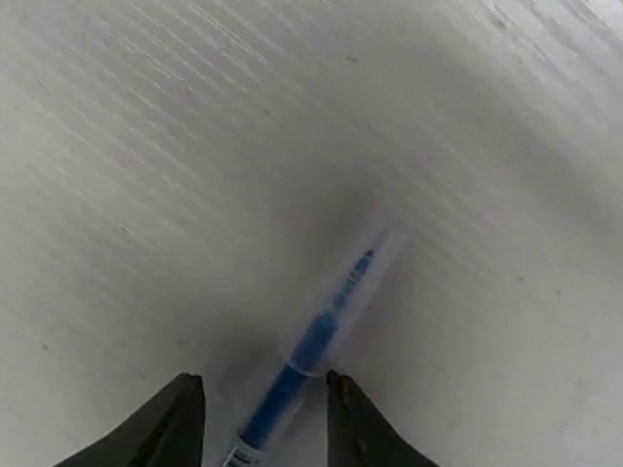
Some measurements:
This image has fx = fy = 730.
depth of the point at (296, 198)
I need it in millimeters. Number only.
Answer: 136
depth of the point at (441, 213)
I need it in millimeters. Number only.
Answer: 133
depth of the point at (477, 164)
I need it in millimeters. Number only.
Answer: 131
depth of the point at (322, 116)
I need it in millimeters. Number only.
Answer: 131
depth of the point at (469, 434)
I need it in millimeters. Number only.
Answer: 145
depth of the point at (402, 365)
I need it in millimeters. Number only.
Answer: 143
